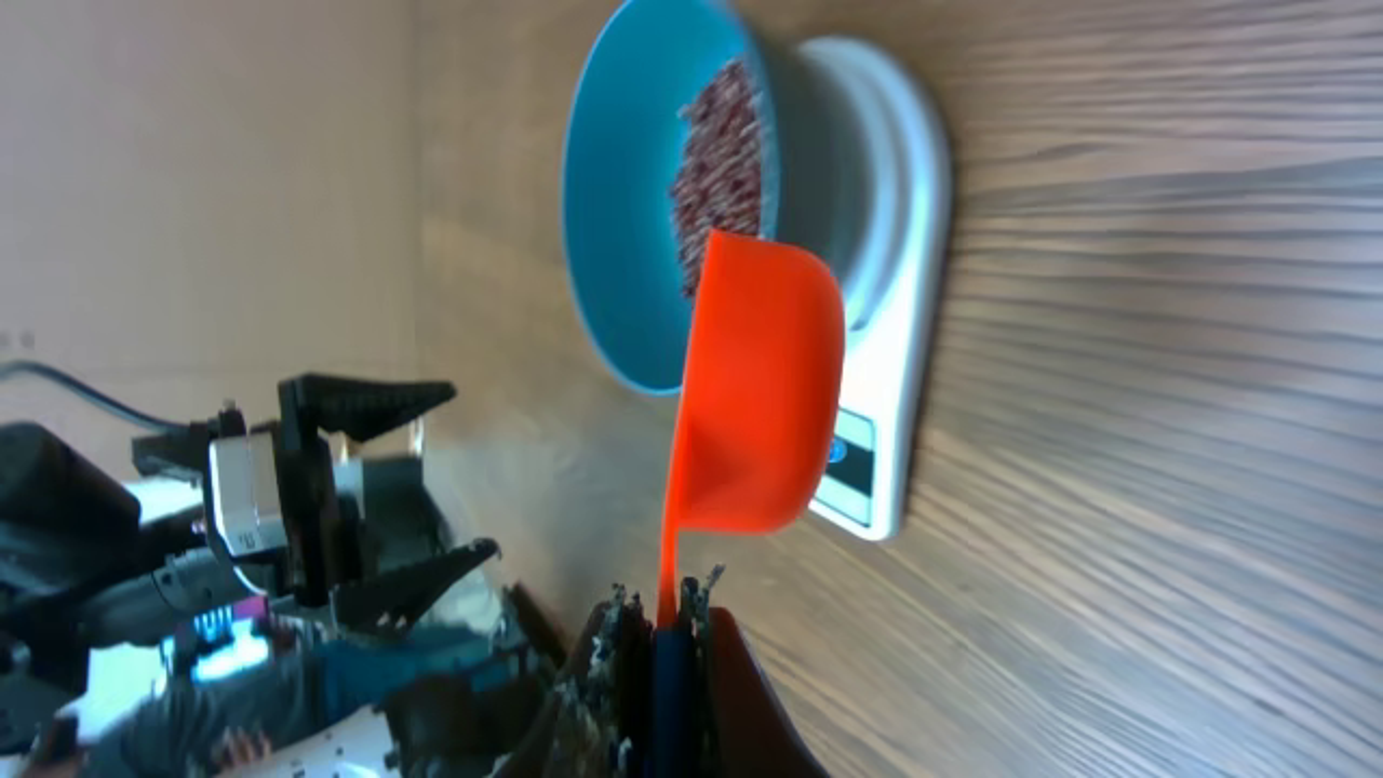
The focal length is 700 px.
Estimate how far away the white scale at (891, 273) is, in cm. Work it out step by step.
Real span: about 21.3 cm
Opposite edges: (872, 47), (886, 537)
Span in pixels = sqrt((886 - 872)^2 + (537 - 47)^2) = 490 px
Depth = focal length * real span / span in pixels = 700 * 21.3 / 490 = 30.4 cm
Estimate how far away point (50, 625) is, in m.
0.334
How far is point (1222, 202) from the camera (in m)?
0.215
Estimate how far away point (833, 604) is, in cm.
37.2
